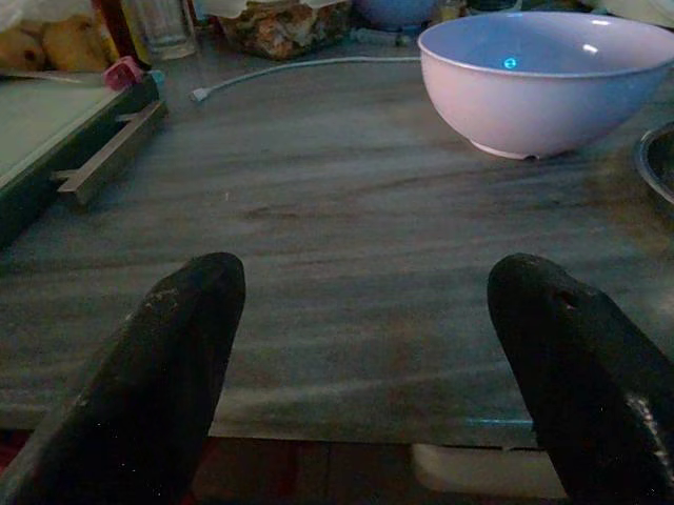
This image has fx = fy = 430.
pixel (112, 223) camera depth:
23 centimetres.
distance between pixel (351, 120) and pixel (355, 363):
21 centimetres.
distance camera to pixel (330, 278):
19 centimetres.
